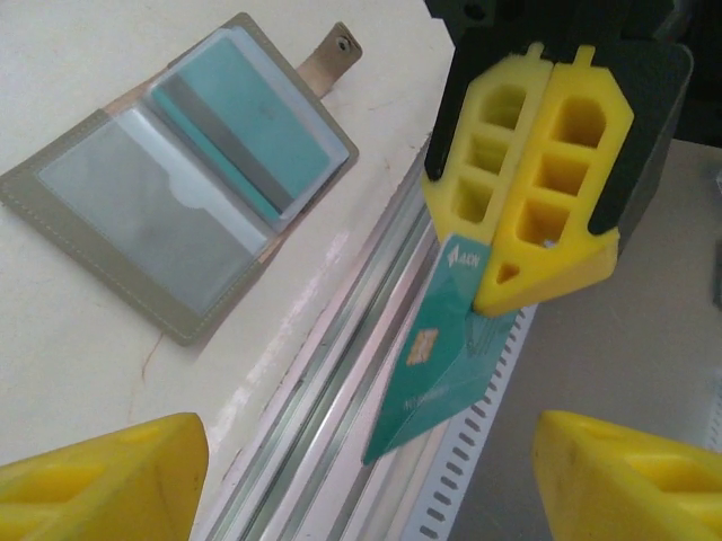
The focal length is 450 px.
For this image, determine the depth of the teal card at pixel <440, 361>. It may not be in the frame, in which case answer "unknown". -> About 10.8 cm.
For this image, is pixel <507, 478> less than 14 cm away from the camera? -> No.
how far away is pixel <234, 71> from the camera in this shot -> About 23.3 cm.
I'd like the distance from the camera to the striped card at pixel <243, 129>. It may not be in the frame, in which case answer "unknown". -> About 23.4 cm.
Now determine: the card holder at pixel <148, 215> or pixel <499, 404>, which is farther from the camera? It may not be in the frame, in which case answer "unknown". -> Pixel <499, 404>.
